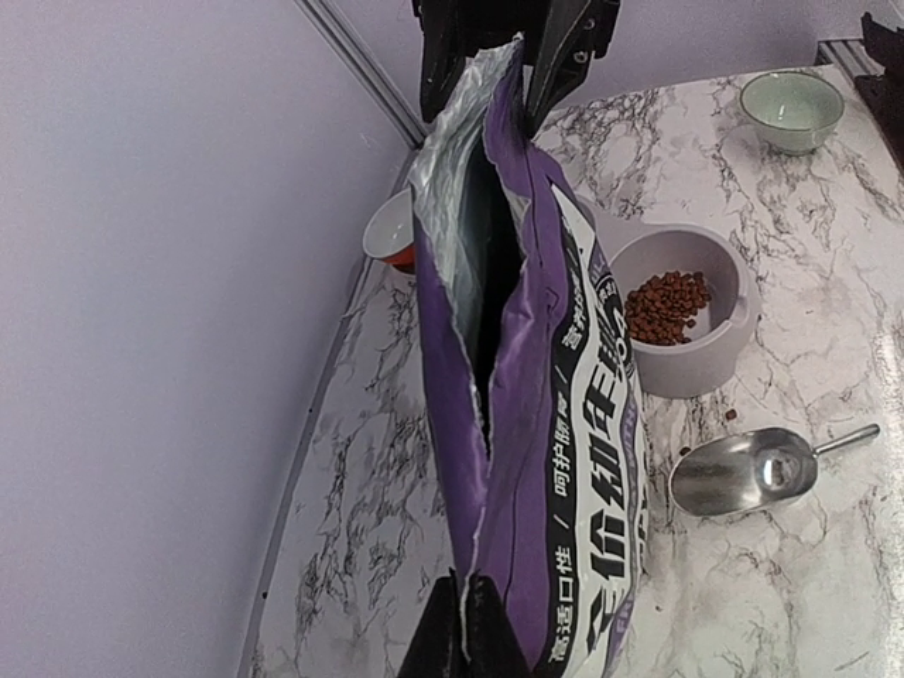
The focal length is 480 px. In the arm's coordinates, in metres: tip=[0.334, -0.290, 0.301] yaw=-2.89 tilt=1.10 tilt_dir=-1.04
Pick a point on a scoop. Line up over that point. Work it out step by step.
Scoop: at (736, 473)
Going straight down, the gripper lands at: (518, 602)
Gap right in the picture ~ 0.080 m
Gap up in the picture ~ 0.079 m
Picture right, in the arm's axes = (cos(yaw), sin(yaw)) = (cos(-2.89), sin(-2.89)) = (-0.969, -0.249)
Picture up, in the arm's axes = (-sin(yaw), cos(yaw)) = (0.249, -0.969)
Move = gap right * picture right + gap up * picture up = 0.080 * (-0.969, -0.249) + 0.079 * (0.249, -0.969) = (-0.058, -0.096) m
Target = tip + move = (0.334, -0.290) + (-0.058, -0.096) = (0.276, -0.386) m
Distance to move = sqrt((-0.058)**2 + (-0.096)**2) = 0.112 m
Lined up to begin with (within 0.02 m)? 0.112 >= 0.02, so no
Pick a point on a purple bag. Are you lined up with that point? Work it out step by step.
Purple bag: at (528, 367)
Going straight down, the gripper lands at: (518, 602)
Gap right in the picture ~ 0.016 m
Gap up in the picture ~ 0.056 m
Picture right, in the arm's axes = (cos(yaw), sin(yaw)) = (cos(-2.89), sin(-2.89)) = (-0.969, -0.249)
Picture up, in the arm's axes = (-sin(yaw), cos(yaw)) = (0.249, -0.969)
Move = gap right * picture right + gap up * picture up = 0.016 * (-0.969, -0.249) + 0.056 * (0.249, -0.969) = (-0.002, -0.058) m
Target = tip + move = (0.334, -0.290) + (-0.002, -0.058) = (0.332, -0.348) m
Distance to move = sqrt((-0.002)**2 + (-0.058)**2) = 0.058 m
Lined up (within 0.02 m)? 0.058 >= 0.02, so no
